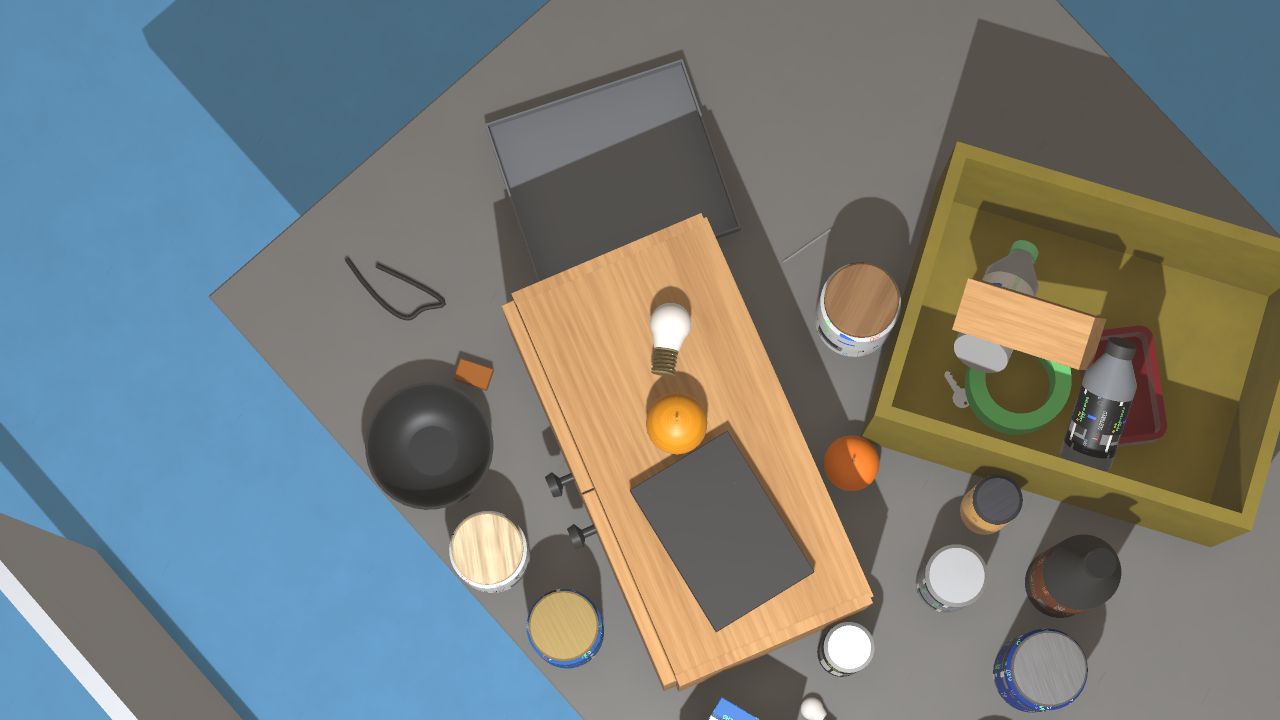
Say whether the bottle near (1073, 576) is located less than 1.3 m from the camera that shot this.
no

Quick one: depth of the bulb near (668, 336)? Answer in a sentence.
The z-distance from the camera to the bulb near (668, 336) is 2.9 m.

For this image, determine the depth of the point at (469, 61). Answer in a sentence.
The z-distance from the camera to the point at (469, 61) is 4.0 m.

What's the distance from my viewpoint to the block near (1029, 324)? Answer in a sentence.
The range from the camera to the block near (1029, 324) is 2.9 m.

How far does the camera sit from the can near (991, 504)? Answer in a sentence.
From the lens, the can near (991, 504) is about 3.0 m away.

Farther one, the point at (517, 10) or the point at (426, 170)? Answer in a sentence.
From the camera's viewpoint, the farther of the point at (517, 10) and the point at (426, 170) is the point at (517, 10).

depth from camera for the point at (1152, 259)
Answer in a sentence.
The camera sees the point at (1152, 259) at a depth of 3.2 m.

